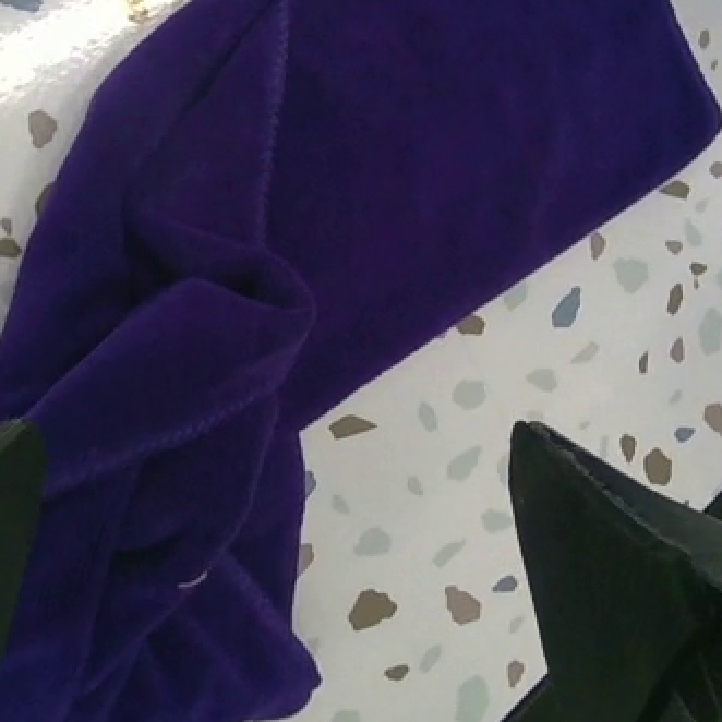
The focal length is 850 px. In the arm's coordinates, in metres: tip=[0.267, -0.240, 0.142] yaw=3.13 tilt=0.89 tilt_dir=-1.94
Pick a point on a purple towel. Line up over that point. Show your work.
Purple towel: at (439, 81)
Going straight down, the gripper lands at: (152, 378)
Offset right in the image ≈ 0.111 m
Offset up in the image ≈ 0.097 m
Image right, in the arm's axes = (cos(yaw), sin(yaw)) = (cos(3.13), sin(3.13)) = (-1.000, 0.012)
Image up, in the arm's axes = (-sin(yaw), cos(yaw)) = (-0.012, -1.000)
Move = offset right × image right + offset up × image up = 0.111 × (-1.000, 0.012) + 0.097 × (-0.012, -1.000) = (-0.112, -0.096) m
New position = tip + move = (0.267, -0.240) + (-0.112, -0.096) = (0.155, -0.336) m
Length of the move = √((-0.112)² + (-0.096)²) = 0.148 m
Lined up already (within 0.02 m)? 0.148 ≥ 0.02, so no
